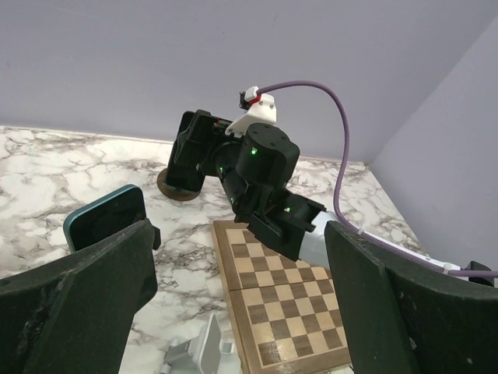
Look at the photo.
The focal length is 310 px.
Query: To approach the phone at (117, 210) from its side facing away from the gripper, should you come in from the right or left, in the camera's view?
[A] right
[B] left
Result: [B]
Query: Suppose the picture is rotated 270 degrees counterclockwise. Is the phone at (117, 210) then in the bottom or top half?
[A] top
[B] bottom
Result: [A]
